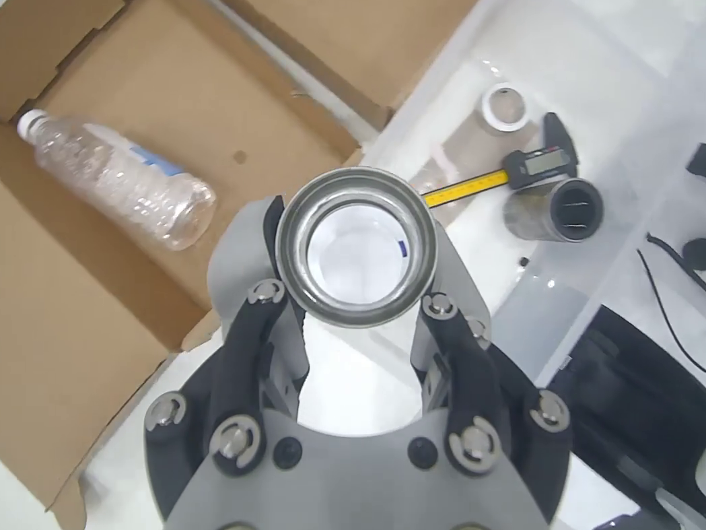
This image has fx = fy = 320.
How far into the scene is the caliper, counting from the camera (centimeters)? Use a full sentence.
The distance from the camera to the caliper is 30.4 cm.

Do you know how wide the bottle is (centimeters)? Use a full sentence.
Side to side, the width of the bottle is about 6.3 cm.

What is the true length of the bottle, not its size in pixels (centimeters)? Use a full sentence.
The maximum extent of the bottle is roughly 18.9 cm.

